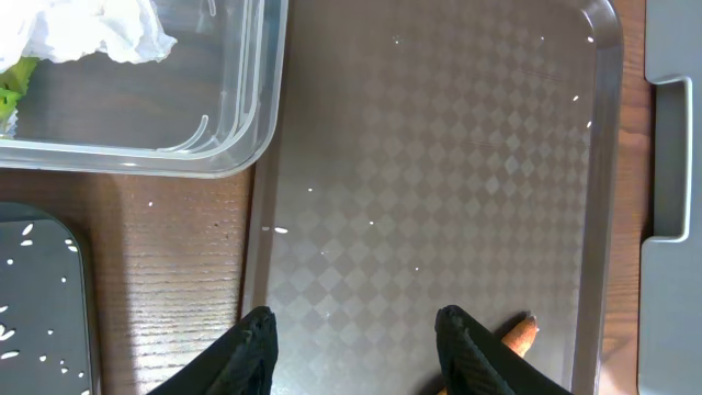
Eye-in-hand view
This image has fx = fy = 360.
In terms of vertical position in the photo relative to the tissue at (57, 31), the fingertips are further down.
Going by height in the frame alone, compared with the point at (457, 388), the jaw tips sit higher.
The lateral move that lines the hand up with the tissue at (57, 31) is 11 cm to the left.
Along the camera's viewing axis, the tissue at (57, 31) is 13 cm out.
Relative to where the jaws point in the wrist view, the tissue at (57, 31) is 7 cm up.
